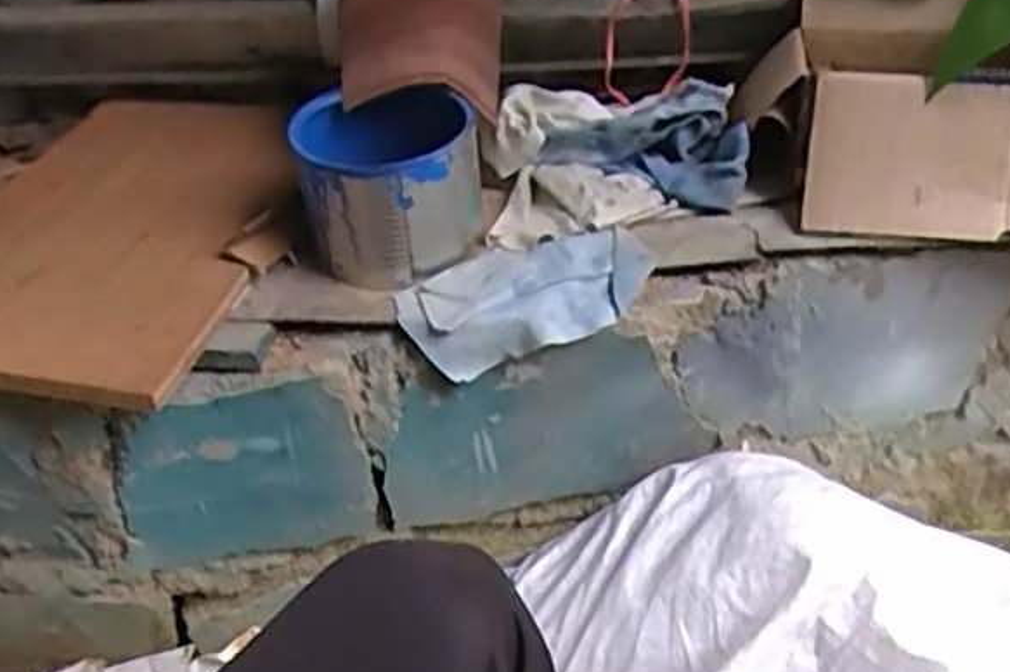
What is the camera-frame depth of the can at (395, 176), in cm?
85.0
